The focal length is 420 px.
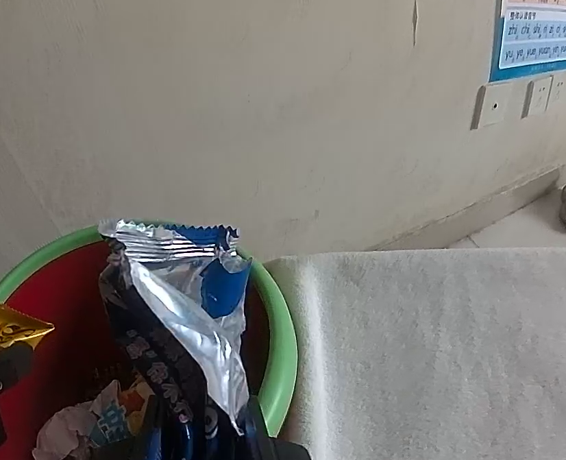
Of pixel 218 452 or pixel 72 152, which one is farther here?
pixel 72 152

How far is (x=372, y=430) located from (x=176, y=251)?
183 millimetres

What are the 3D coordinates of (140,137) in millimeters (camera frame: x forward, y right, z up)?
(430, -149, 104)

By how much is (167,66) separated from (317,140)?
231 mm

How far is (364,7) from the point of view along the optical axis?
456 mm

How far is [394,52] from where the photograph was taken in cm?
51.9

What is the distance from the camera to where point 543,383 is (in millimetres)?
237

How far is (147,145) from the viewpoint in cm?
44.2

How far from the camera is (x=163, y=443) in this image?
8.4 centimetres

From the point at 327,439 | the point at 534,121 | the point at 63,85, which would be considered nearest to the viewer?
the point at 327,439

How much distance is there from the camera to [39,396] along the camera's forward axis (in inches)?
12.01

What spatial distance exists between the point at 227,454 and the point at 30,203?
423 millimetres

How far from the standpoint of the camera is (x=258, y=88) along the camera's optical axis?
466mm

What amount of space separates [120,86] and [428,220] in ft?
2.111

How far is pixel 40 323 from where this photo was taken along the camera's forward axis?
0.191 meters

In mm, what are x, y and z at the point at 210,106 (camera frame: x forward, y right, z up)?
(451, -75, 139)

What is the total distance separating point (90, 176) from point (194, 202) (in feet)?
0.465

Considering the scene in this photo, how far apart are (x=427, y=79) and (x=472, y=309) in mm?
418

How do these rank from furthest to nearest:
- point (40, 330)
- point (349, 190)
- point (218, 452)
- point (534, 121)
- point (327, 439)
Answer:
point (534, 121)
point (349, 190)
point (327, 439)
point (40, 330)
point (218, 452)

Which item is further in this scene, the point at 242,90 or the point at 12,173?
the point at 242,90

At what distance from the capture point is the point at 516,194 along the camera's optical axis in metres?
0.943

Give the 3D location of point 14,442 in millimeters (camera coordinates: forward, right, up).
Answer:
(249, -208, -163)

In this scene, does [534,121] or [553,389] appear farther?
[534,121]
